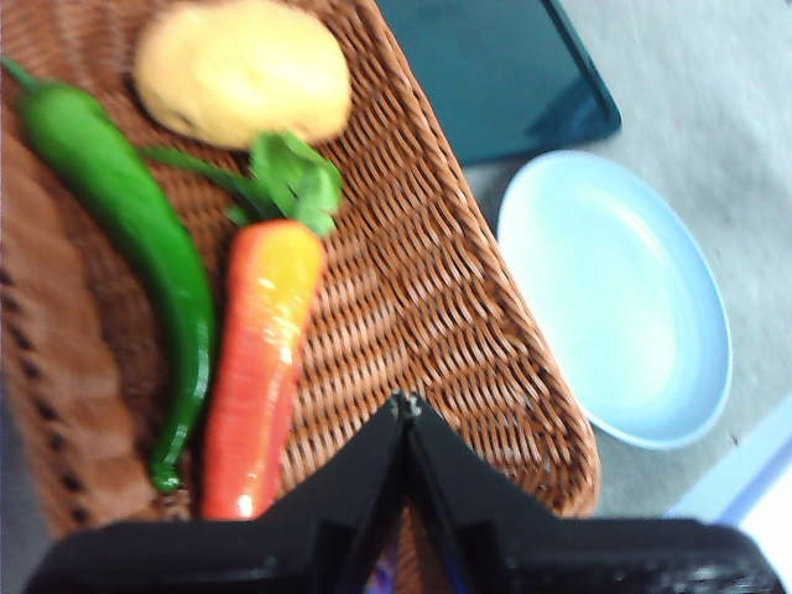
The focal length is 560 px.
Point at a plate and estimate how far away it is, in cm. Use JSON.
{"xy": [611, 272], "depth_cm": 40.3}
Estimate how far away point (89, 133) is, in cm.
21.5
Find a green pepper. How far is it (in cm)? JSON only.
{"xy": [69, 129], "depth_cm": 21.4}
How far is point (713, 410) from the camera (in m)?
0.385
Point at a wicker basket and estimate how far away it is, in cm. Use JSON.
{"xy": [422, 309], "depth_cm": 28.1}
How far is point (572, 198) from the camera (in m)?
0.407
